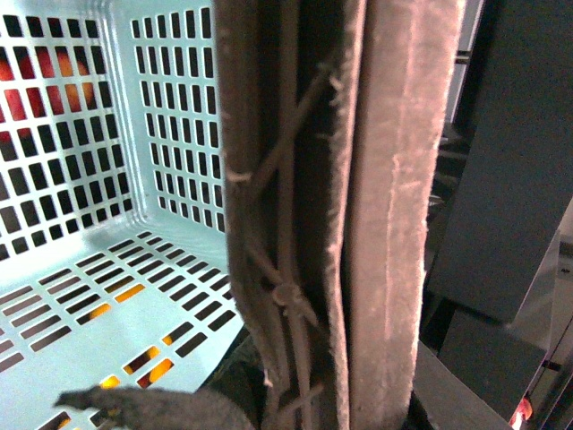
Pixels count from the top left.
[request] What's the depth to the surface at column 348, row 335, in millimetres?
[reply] That's 74 millimetres.
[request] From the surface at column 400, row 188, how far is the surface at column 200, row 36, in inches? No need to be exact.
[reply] 10 inches
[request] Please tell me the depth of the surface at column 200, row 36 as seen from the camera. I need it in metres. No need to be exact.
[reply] About 0.28 metres.
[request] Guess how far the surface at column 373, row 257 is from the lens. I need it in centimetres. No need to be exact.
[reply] Approximately 7 centimetres.
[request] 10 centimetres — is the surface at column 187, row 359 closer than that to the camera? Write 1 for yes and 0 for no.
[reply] 0
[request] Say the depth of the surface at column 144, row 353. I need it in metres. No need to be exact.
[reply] It's 0.25 metres away.
